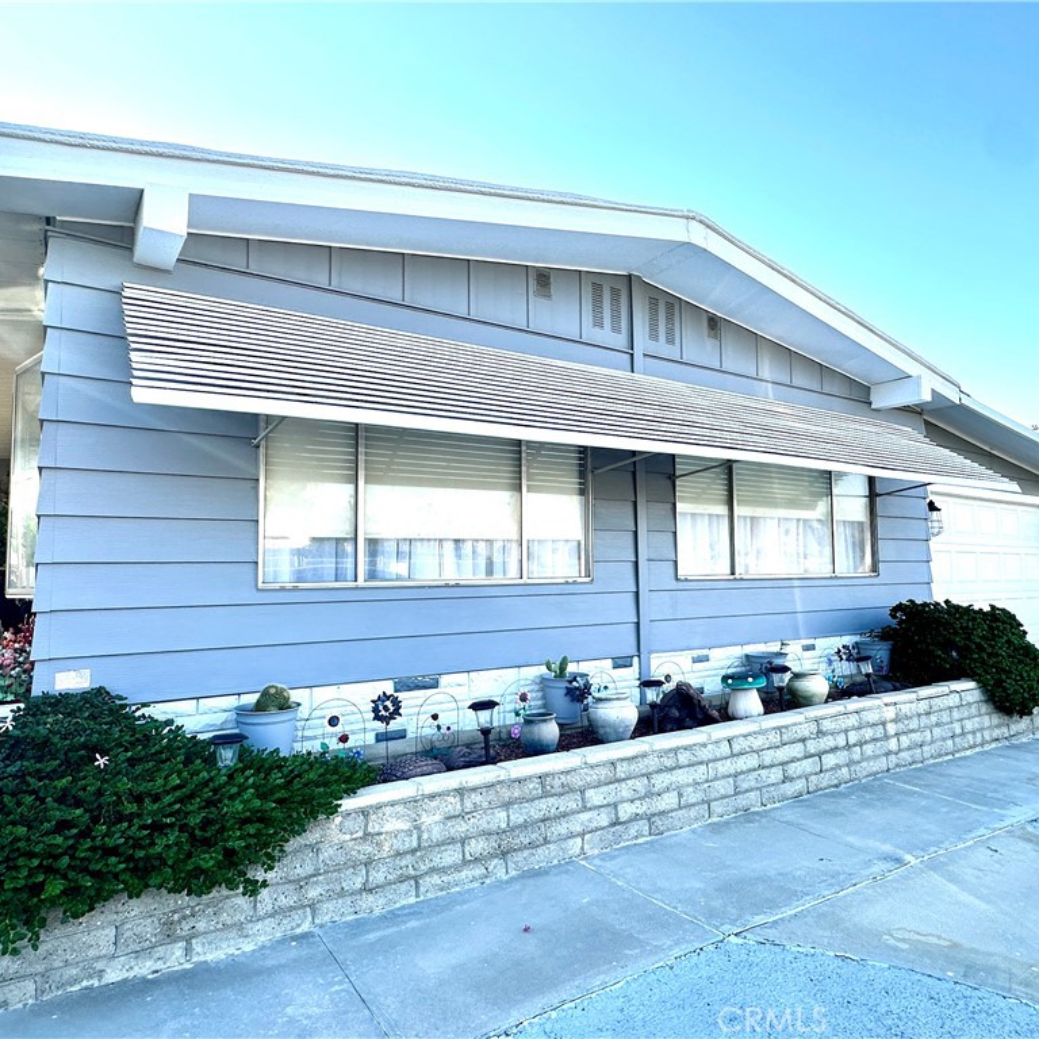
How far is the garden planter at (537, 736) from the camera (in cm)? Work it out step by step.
Endpoints: (539, 711), (539, 755)
Physical size ≈ 28.7 cm
Size in the image = 755 - 711 = 44 px
Focal length ≈ 710 px
Depth = focal length × physical size / size in the image = 710 × 28.7 / 44 = 463.1 cm
